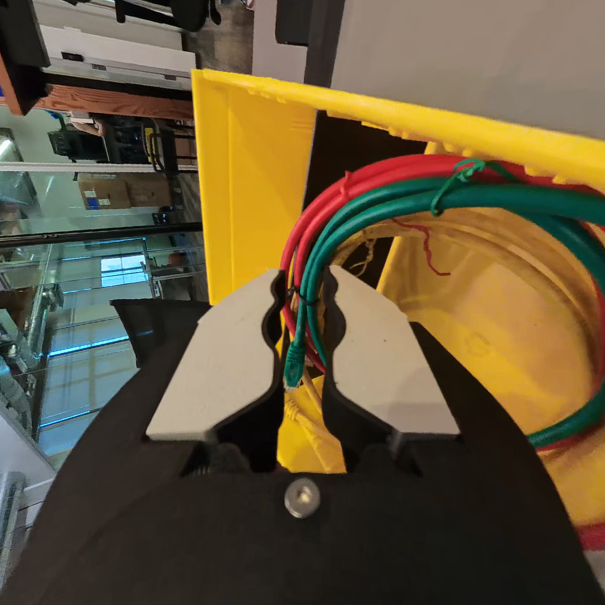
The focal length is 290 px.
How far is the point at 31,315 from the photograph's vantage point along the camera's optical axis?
486.9cm

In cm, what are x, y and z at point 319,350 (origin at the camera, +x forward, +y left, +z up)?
(17.3, -1.0, -2.8)

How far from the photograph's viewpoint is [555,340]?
13.5cm

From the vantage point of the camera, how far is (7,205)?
3.97 m

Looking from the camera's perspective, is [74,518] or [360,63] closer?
[74,518]

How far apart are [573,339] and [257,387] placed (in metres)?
0.13

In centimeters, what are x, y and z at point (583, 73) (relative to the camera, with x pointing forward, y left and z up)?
(10.7, -10.6, 8.7)

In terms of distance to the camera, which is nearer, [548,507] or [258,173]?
[548,507]

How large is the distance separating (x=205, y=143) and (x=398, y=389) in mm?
239

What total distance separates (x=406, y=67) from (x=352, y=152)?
0.08 meters

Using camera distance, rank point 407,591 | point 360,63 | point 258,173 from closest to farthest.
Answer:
point 407,591 < point 360,63 < point 258,173

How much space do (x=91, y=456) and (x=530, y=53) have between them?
20.3 cm

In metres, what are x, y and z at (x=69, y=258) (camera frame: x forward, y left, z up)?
(4.683, 3.727, 0.730)

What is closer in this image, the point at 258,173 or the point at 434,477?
the point at 434,477

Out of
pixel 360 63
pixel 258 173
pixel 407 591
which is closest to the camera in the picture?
pixel 407 591

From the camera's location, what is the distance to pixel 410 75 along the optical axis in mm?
169

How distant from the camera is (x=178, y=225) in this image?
4.902 ft

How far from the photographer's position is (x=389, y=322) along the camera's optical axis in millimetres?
93

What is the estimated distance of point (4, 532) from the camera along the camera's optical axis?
3.17 meters

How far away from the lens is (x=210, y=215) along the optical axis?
267 mm

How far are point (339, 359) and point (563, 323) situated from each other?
0.12 meters

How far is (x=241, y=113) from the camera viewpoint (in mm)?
225

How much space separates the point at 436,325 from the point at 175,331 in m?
0.86
